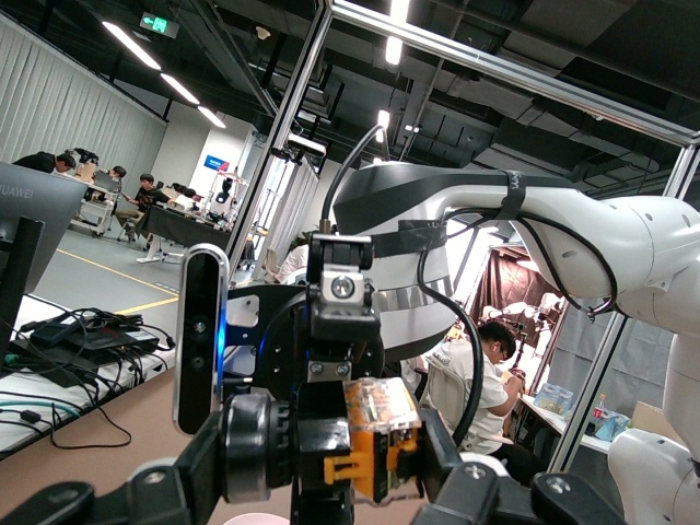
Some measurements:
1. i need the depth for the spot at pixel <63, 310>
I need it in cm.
Roughly 115cm from the viewpoint.
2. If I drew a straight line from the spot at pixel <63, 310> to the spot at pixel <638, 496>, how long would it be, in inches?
Straight line: 54in.
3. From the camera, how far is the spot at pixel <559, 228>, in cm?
Around 41cm.
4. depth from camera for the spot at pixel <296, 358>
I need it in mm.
Around 150mm.
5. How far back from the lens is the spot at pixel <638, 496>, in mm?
About 669mm.
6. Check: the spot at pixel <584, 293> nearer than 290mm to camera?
nope
